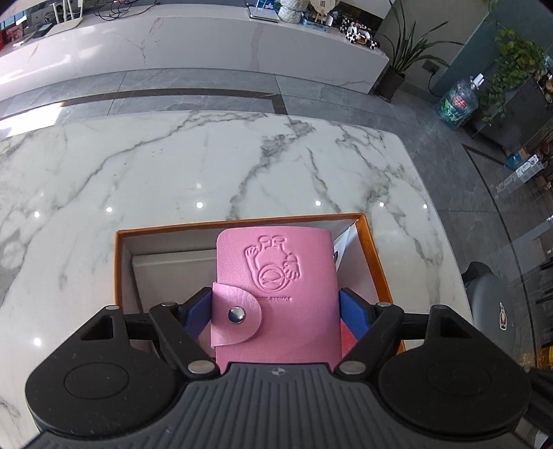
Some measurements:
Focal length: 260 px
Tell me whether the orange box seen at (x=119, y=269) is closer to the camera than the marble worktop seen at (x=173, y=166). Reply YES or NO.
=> YES.
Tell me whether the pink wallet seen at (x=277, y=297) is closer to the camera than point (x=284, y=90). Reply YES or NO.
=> YES.
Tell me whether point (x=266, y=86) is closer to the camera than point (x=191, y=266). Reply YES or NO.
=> NO.
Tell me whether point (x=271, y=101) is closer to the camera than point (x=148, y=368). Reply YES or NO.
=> NO.
